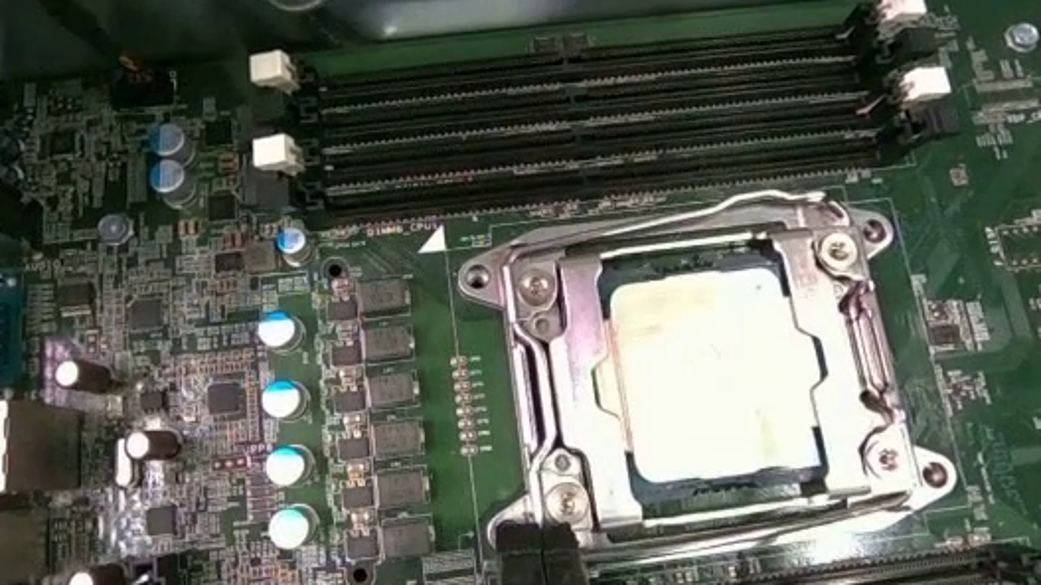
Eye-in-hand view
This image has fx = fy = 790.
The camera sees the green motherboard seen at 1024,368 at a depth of 7 inches.
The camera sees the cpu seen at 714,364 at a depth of 7 inches.
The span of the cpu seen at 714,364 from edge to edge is 2 inches.
